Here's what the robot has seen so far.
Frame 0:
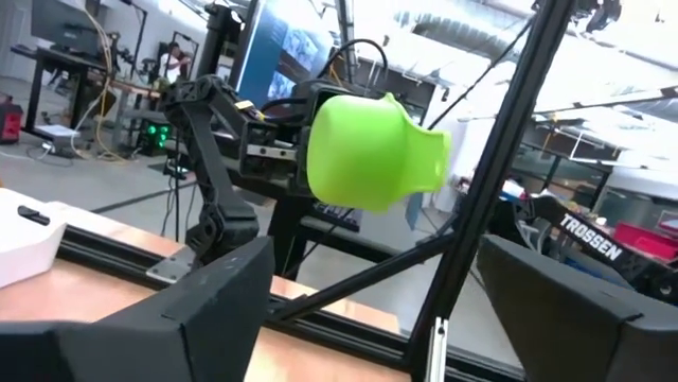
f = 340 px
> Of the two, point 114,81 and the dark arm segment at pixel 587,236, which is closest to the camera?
the dark arm segment at pixel 587,236
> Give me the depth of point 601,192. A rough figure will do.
4.5 m
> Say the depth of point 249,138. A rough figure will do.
0.4 m
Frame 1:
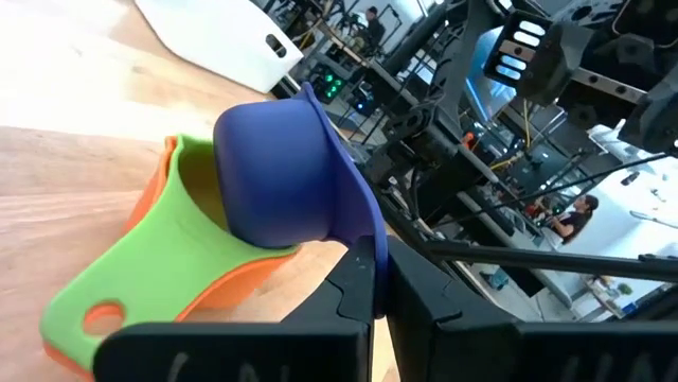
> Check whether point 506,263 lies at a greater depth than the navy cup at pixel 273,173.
yes
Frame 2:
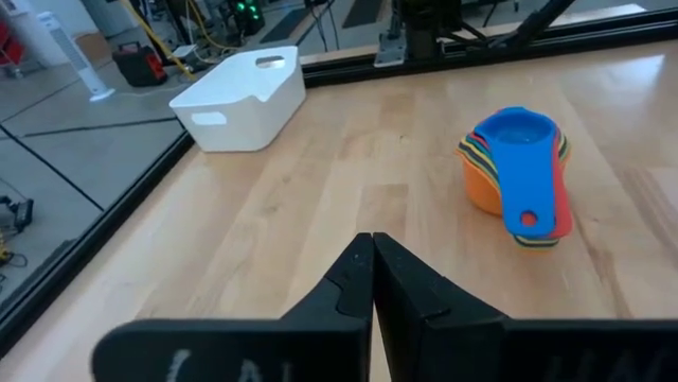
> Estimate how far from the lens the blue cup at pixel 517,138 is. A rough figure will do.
0.3 m
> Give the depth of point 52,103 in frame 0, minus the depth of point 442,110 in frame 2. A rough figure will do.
3.3 m
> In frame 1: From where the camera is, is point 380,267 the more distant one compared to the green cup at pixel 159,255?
no
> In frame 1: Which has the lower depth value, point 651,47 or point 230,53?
point 651,47
